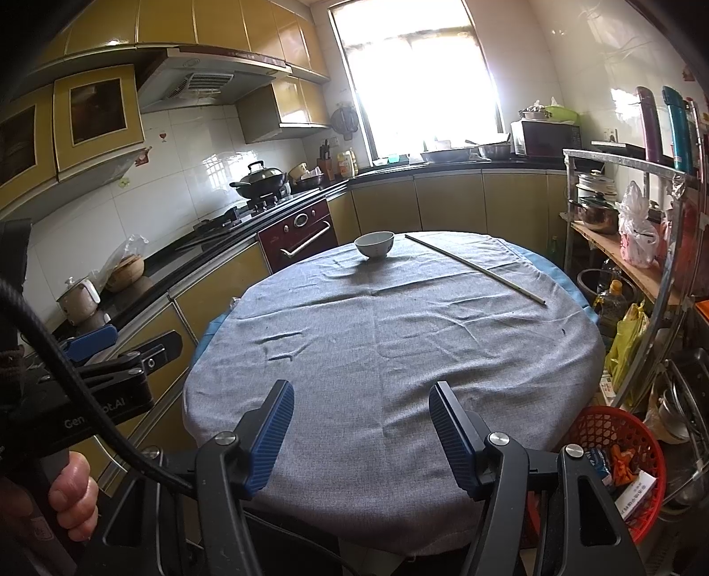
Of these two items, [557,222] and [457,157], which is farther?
[457,157]

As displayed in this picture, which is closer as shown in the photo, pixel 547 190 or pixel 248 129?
pixel 547 190

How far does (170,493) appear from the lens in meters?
0.050

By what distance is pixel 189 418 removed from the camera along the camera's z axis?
0.373m

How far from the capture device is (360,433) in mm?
299

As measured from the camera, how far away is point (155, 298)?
1.957ft

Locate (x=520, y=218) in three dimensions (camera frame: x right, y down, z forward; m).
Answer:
(1.014, -0.454, 1.434)

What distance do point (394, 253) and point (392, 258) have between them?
0.112ft

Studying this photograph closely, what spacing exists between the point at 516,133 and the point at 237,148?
189.0cm

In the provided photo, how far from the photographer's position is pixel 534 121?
1.231 m

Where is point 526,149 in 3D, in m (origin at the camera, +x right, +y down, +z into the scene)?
(1.091, -0.923, 1.348)

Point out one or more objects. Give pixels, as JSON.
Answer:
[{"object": "metal rack", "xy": [673, 246]}, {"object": "red basket", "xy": [617, 453]}]

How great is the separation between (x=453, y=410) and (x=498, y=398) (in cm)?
25.2

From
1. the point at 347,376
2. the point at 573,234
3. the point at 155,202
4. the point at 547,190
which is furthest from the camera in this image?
the point at 547,190

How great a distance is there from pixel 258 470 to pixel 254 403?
36.0 centimetres

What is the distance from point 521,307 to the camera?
17.15 inches

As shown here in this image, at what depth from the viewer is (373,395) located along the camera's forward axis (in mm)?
351

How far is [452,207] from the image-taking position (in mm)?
1585
